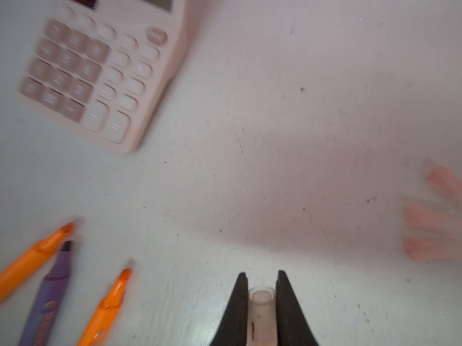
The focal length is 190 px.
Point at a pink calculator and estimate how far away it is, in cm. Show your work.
Position in the image: (109, 51)
Edge pixels: (42, 28), (167, 83)
Span in the image = sqrt((167 - 42)^2 + (83 - 28)^2) = 137 px
True span ≈ 11.7 cm
Depth = focal length * true span / span in the image = 190 * 11.7 / 137 = 16.2 cm
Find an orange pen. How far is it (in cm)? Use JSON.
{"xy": [44, 249], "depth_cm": 15.1}
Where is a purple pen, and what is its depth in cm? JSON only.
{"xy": [36, 332], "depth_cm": 14.3}
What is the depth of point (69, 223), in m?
0.157
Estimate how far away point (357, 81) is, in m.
0.176
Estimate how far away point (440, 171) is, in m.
0.162
